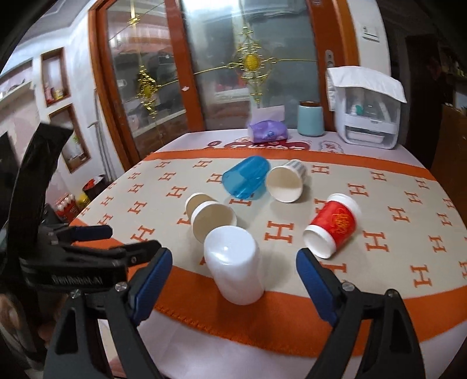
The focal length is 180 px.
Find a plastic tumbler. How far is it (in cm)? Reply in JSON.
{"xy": [246, 180], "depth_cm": 33.3}
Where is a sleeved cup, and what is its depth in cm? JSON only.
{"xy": [211, 217], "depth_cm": 26.2}
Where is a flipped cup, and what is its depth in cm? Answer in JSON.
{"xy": [233, 265], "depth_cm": 14.7}
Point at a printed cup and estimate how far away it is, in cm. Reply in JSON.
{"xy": [332, 229], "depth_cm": 20.0}
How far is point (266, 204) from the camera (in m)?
0.341
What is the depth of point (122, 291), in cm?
6.9
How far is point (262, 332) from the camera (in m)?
0.162
